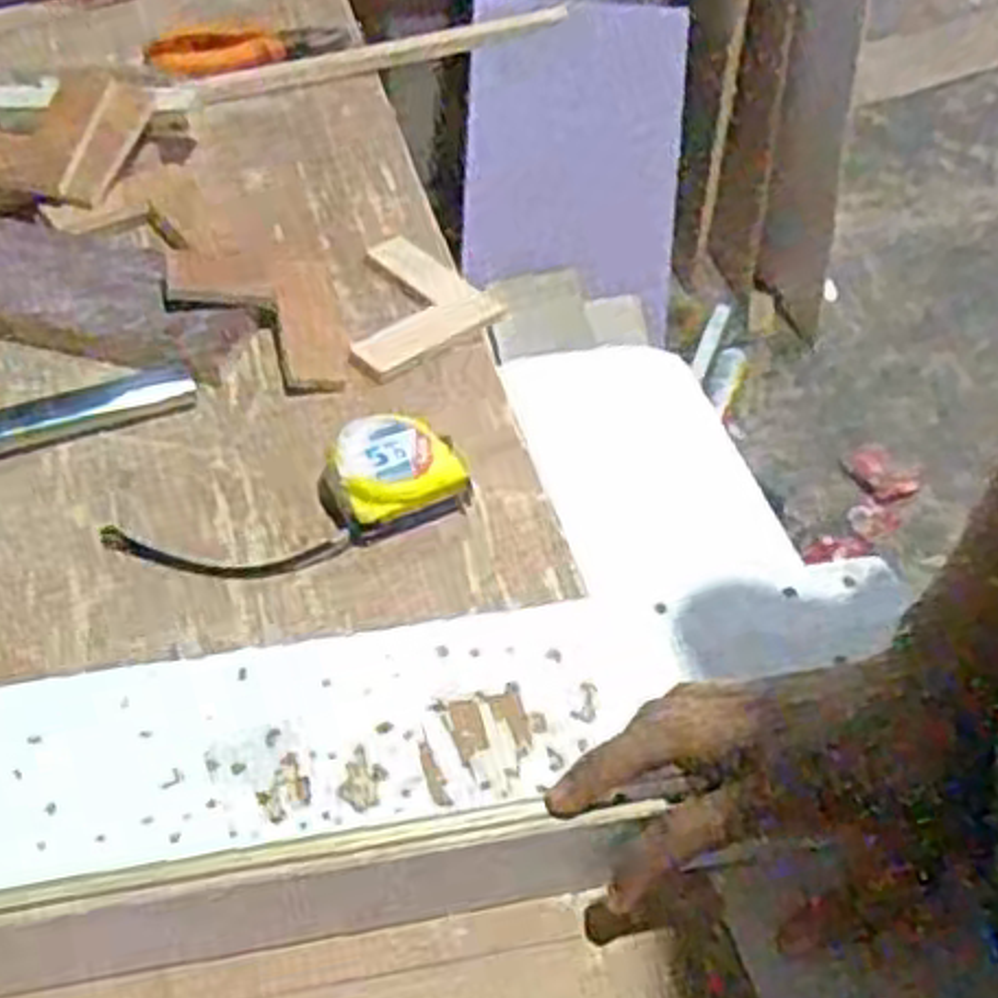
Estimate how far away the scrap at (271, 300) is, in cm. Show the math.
Endpoints: (168, 298), (338, 300)
True span: about 10.3 cm
Span in pixels = sqrt((338 - 168)^2 + (300 - 298)^2) = 170 px
Focal length: about 1250 px
Distance = focal length * true span / span in pixels = 1250 * 10.3 / 170 = 75.7 cm
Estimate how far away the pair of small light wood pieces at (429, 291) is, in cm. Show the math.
Endpoints: (351, 354), (503, 308)
True span: about 10.0 cm
Span in pixels = sqrt((503 - 351)^2 + (354 - 308)^2) = 159 px
Distance = focal length * true span / span in pixels = 1250 * 10.0 / 159 = 78.6 cm
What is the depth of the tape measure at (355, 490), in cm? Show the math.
Endpoints: (152, 567), (451, 442)
True span: about 17.0 cm
Span in pixels = sqrt((451 - 152)^2 + (567 - 442)^2) = 324 px
Distance = focal length * true span / span in pixels = 1250 * 17.0 / 324 = 65.6 cm
